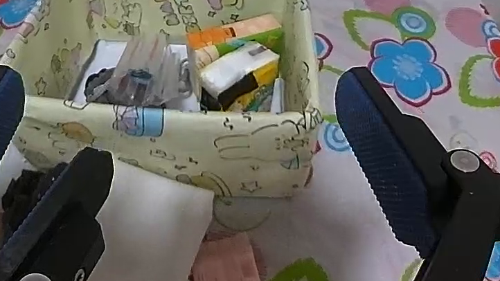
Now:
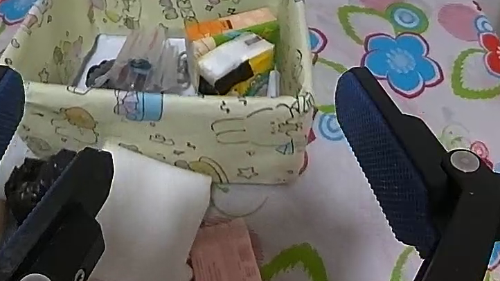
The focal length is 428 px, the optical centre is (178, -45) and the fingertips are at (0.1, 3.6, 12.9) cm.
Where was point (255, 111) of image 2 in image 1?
[259, 128]
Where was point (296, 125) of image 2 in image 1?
[302, 141]
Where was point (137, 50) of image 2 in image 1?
[137, 60]
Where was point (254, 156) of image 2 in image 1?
[258, 170]
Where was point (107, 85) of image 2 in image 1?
[106, 97]
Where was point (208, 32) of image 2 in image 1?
[210, 40]
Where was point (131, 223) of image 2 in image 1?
[131, 238]
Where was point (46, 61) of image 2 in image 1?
[43, 70]
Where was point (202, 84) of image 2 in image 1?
[204, 96]
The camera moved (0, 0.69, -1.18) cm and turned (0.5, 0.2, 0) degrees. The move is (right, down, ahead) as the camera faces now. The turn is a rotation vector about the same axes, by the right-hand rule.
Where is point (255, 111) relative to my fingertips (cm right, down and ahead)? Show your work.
Same point in image 1: (259, 128)
Lens distortion: too large to triangulate
Estimated depth ≈ 21.5 cm
Right of the camera ≈ 4.1 cm
Down from the camera ≈ 8.3 cm
From the fingertips = (right, down, depth) − fingertips = (4.1, 8.3, 21.5) − (0.1, 3.6, 12.9) = (4.0, 4.7, 8.6) cm
If I closed now, would that point be between the fingertips? no
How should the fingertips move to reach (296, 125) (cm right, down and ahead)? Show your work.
Same point in image 1: (302, 141)
Lens distortion: too large to triangulate
Estimated depth ≈ 21.8 cm
Right of the camera ≈ 6.6 cm
Down from the camera ≈ 9.5 cm
From the fingertips = (right, down, depth) − fingertips = (6.6, 9.5, 21.8) − (0.1, 3.6, 12.9) = (6.5, 5.9, 8.9) cm
If I closed now, would that point be between the fingertips? no
